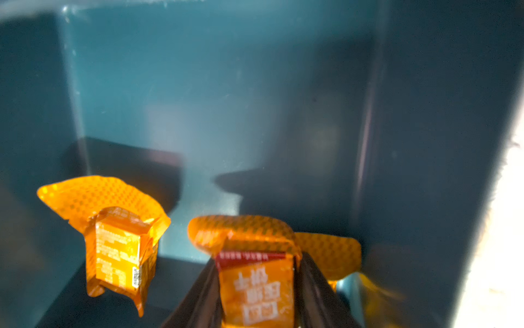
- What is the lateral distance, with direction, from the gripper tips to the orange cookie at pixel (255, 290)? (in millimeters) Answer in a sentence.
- Compared with the fingertips, the orange cookie at pixel (255, 290) sits off to the side by 2 mm to the left.
